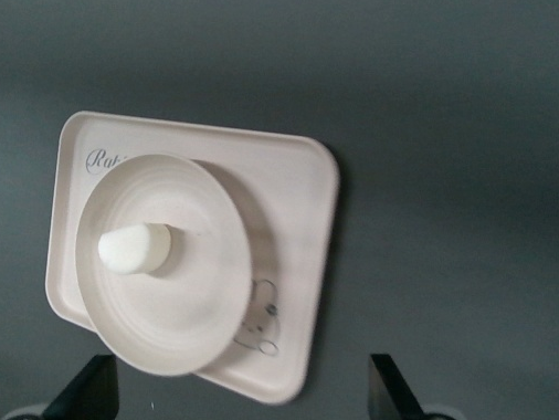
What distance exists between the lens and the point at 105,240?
368mm

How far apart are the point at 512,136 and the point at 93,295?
40.0cm

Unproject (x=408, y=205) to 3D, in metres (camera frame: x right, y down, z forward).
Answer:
(0.095, -0.004, 0.320)

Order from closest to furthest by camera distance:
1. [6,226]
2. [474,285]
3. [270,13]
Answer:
[474,285], [270,13], [6,226]

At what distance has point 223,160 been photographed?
0.377 m

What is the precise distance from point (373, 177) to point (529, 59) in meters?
0.127

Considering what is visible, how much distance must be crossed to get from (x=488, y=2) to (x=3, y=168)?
52.0 cm

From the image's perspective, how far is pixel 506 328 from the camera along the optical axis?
297 millimetres

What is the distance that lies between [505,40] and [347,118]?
0.117 m

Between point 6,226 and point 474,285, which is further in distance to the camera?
point 6,226

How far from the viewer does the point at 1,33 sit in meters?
0.492

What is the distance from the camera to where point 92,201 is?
414mm

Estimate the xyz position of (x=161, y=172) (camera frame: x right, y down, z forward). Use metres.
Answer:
(-0.112, -0.035, 0.403)

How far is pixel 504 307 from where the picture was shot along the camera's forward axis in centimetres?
29.7

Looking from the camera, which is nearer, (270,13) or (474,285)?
(474,285)

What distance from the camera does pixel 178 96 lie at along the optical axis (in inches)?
15.62

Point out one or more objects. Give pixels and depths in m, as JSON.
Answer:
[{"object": "tray", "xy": [298, 200], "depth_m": 0.350}, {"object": "plate", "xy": [188, 295], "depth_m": 0.393}, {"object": "bun", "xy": [135, 251], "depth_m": 0.363}]

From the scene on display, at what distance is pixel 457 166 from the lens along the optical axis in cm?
30.7
